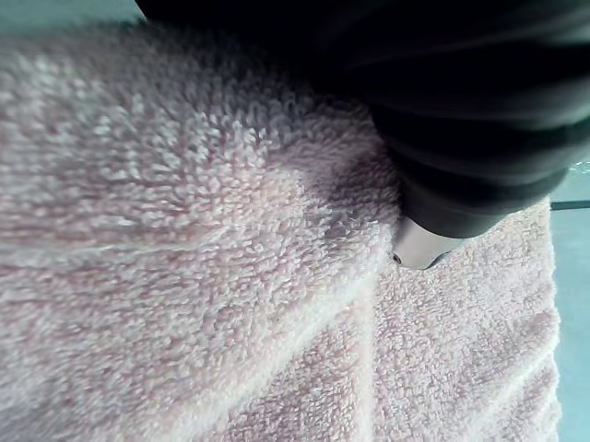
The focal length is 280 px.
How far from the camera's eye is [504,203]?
7.3cm

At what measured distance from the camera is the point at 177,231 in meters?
0.079

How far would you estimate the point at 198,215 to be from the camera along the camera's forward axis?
0.079m

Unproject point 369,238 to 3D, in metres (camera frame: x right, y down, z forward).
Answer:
(0.018, 0.003, 0.075)

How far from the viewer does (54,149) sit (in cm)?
6.6

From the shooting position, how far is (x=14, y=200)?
6.5 cm

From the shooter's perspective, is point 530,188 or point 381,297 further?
point 381,297

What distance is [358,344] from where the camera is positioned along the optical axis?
9.3 cm

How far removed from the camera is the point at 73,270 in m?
0.074

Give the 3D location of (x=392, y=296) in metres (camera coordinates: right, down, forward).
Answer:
(0.034, 0.025, 0.105)

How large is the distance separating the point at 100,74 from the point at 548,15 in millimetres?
90

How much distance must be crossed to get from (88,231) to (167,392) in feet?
0.171

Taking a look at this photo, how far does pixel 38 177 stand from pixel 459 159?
0.099 m

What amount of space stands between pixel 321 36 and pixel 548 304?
0.148 meters

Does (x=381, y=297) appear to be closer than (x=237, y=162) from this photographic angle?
No

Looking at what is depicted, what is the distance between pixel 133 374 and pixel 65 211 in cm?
5.1

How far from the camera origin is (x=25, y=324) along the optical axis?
0.072 metres

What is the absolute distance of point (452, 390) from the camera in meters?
0.125

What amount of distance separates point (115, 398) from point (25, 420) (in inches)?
0.90

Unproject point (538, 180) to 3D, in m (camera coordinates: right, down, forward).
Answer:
(0.057, -0.012, 0.067)

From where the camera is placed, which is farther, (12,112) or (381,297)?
(381,297)
